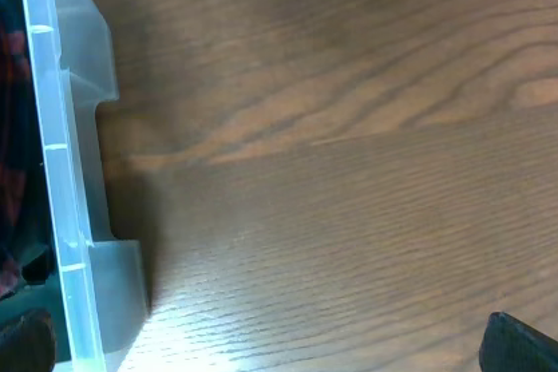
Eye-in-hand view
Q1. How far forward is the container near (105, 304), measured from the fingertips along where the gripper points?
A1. 8.7 cm

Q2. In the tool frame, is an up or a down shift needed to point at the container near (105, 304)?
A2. down

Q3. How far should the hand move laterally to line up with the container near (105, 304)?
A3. left: 7.5 cm

